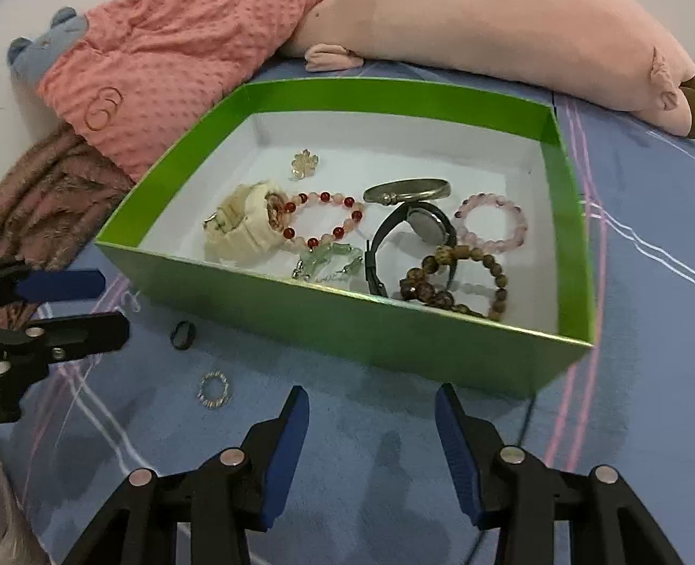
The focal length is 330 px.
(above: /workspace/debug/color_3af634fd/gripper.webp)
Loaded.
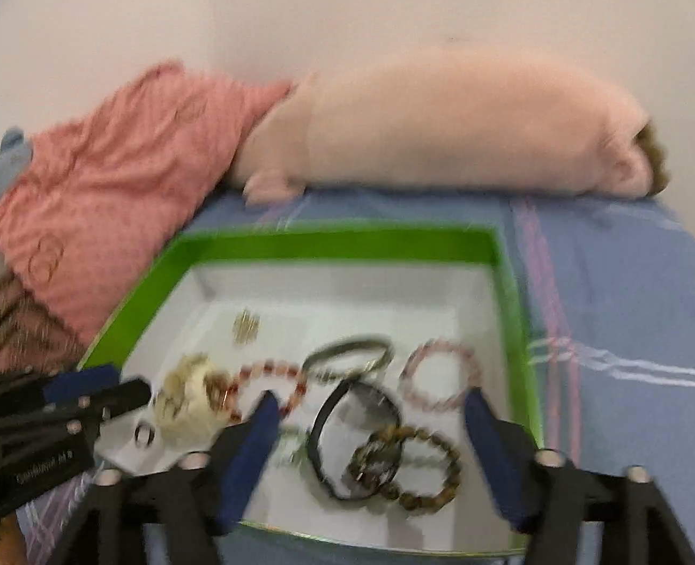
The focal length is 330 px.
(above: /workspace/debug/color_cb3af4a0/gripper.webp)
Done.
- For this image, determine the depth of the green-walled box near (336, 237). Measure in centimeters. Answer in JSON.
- {"estimate_cm": 25.0}
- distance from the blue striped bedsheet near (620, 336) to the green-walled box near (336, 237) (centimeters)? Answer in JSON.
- {"estimate_cm": 24.8}
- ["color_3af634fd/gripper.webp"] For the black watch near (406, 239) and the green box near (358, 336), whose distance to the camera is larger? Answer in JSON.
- {"estimate": "black watch"}
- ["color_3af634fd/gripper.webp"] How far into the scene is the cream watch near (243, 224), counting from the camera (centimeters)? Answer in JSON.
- {"estimate_cm": 20.2}
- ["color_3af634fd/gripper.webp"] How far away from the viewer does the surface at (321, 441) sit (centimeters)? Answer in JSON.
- {"estimate_cm": 15.6}
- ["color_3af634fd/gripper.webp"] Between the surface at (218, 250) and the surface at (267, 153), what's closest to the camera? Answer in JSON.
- {"estimate": "surface at (218, 250)"}
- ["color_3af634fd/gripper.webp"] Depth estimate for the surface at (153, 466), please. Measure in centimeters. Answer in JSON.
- {"estimate_cm": 15.4}
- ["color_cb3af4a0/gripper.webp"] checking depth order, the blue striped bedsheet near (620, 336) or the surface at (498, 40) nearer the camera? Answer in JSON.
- {"estimate": "blue striped bedsheet near (620, 336)"}
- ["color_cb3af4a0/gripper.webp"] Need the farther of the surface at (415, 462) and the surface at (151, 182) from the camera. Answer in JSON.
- {"estimate": "surface at (151, 182)"}
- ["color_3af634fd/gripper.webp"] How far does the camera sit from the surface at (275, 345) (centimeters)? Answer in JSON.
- {"estimate_cm": 19.0}
